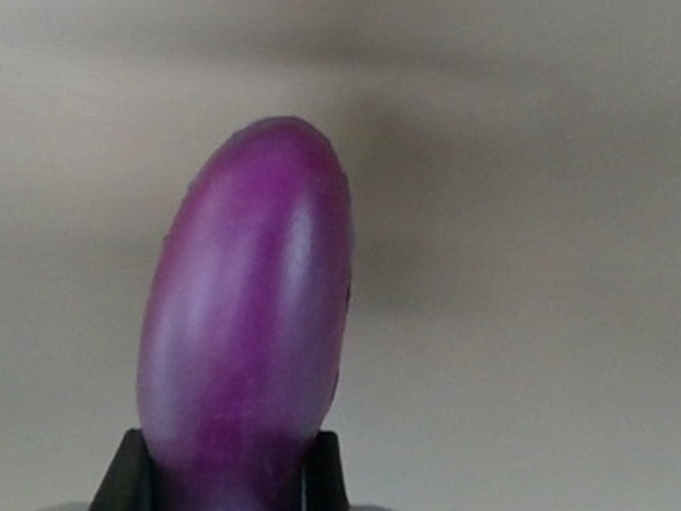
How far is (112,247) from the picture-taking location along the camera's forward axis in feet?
0.895

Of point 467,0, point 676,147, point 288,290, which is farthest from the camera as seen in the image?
point 676,147

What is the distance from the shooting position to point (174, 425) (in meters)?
0.145

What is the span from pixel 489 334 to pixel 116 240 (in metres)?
0.144

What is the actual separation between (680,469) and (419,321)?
132 millimetres

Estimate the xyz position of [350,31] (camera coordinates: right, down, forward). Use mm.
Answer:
(3, -71, 234)

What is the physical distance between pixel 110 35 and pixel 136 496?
0.506 ft

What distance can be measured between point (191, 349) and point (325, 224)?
0.035 m

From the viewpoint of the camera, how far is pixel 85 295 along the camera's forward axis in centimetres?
28.3

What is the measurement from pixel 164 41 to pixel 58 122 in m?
0.048

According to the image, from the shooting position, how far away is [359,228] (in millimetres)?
269

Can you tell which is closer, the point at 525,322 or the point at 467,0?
the point at 467,0

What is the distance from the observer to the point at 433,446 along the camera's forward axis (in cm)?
32.0

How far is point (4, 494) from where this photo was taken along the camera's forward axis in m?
0.332

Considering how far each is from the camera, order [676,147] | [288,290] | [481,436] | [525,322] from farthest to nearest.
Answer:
[481,436], [525,322], [676,147], [288,290]

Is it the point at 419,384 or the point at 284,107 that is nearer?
the point at 284,107

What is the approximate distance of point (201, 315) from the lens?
14.0cm

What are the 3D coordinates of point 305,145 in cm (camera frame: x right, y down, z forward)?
(-0.7, -2.3, 15.2)

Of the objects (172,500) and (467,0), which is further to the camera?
(467,0)

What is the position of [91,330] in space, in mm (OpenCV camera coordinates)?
(-98, 30, 291)

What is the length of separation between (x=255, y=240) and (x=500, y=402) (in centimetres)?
19.6

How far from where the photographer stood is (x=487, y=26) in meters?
0.235

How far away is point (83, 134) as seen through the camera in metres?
0.250
